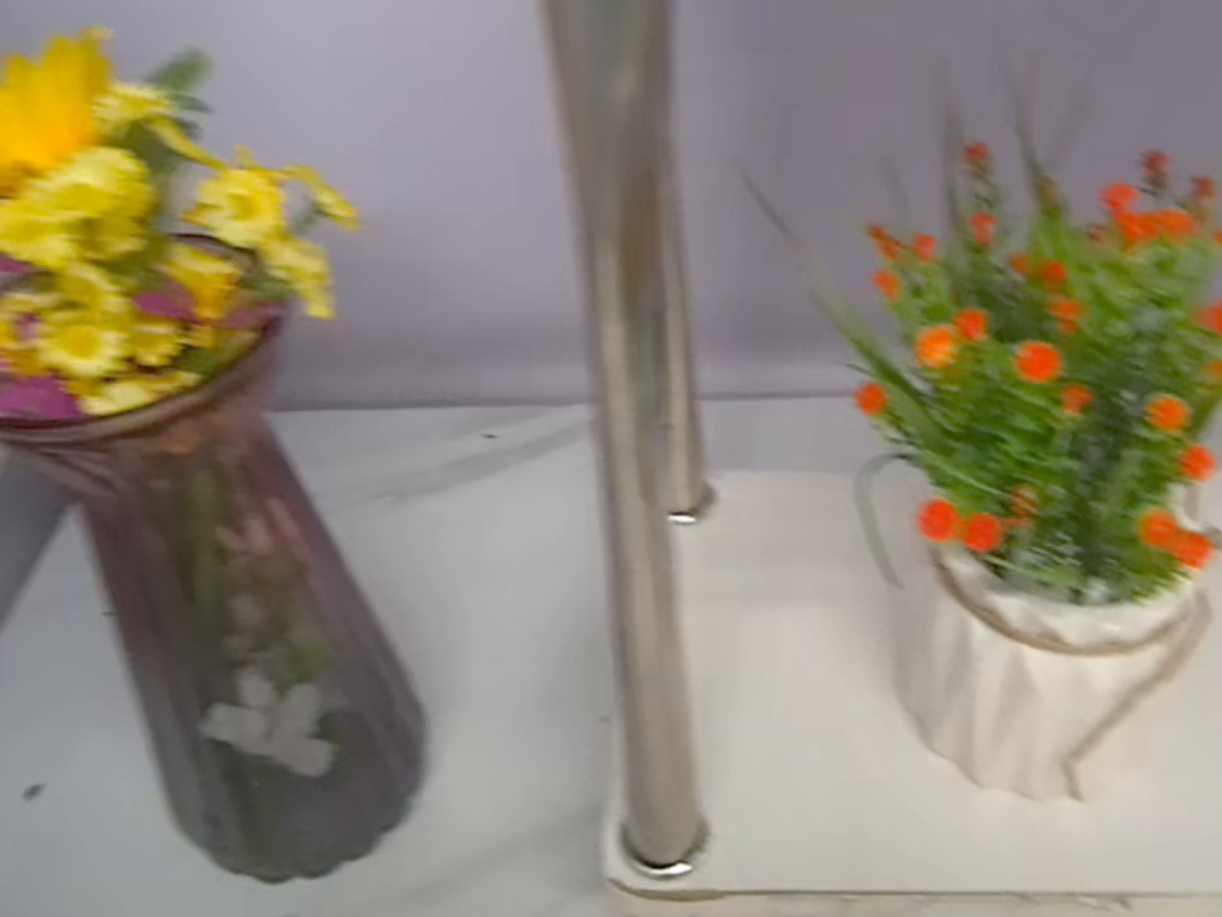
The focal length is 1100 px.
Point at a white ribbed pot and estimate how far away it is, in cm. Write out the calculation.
Position in the image: (1027, 677)
Edges: (897, 662), (1153, 692)
Size in the image = √((1153 - 897)² + (692 - 662)²) = 258 px
Physical size ≈ 8.6 cm
Depth = focal length × physical size / size in the image = 1100 × 8.6 / 258 = 36.7 cm
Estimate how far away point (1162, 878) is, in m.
0.354
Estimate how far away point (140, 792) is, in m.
0.465
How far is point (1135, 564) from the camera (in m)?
0.306
